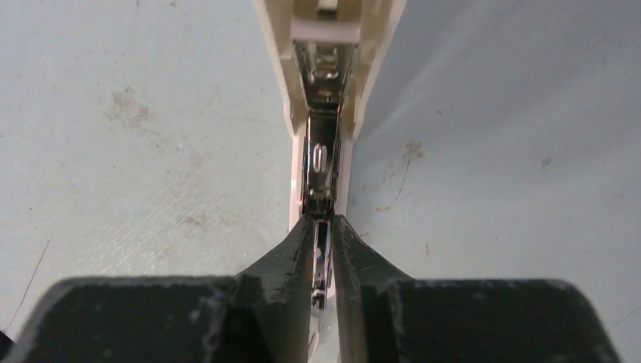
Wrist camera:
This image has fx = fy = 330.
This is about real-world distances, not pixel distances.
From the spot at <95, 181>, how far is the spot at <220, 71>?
9.3 cm
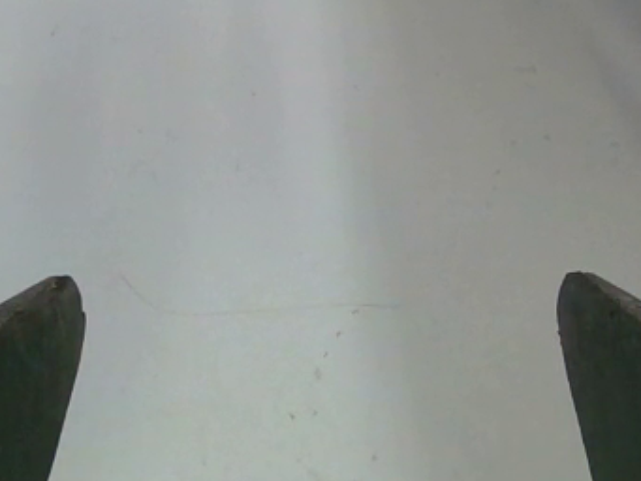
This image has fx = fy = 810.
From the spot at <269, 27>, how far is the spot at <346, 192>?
16.4 cm
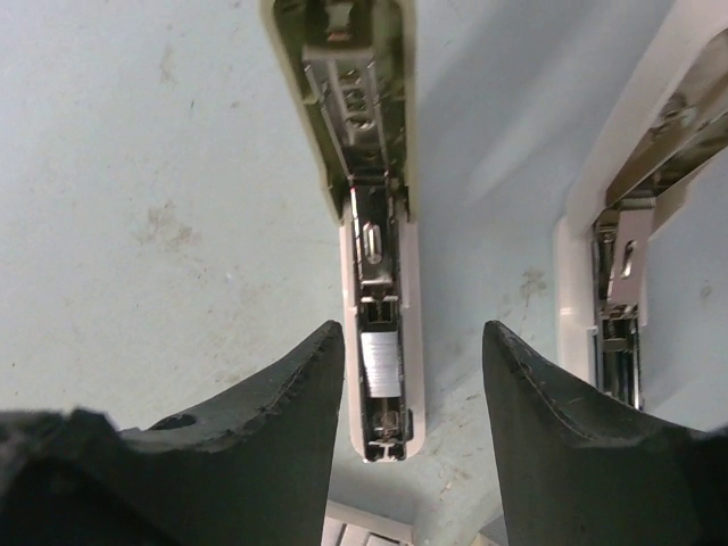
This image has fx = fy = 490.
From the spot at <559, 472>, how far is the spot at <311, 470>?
5.6 cm
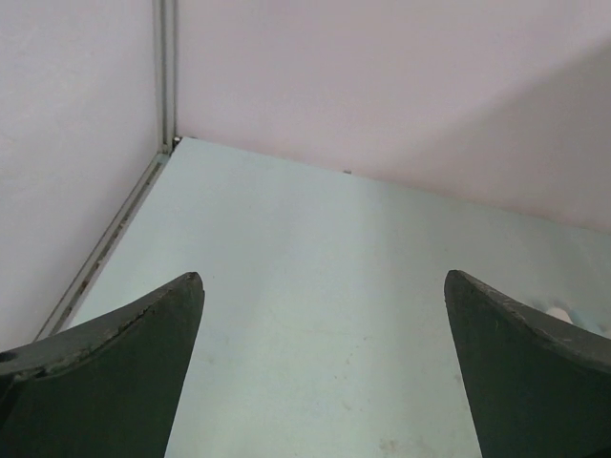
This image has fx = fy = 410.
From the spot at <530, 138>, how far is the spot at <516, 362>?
82.3 cm
